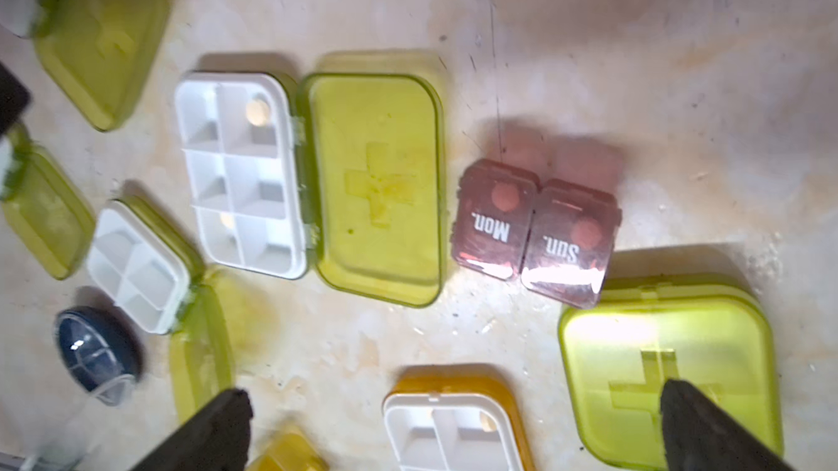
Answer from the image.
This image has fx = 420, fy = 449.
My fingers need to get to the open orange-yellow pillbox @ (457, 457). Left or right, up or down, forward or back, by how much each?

right 0.003 metres, down 0.114 metres and forward 0.064 metres

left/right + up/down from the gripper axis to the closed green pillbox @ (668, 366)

right 0.078 metres and down 0.036 metres

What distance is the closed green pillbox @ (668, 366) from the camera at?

0.152 metres

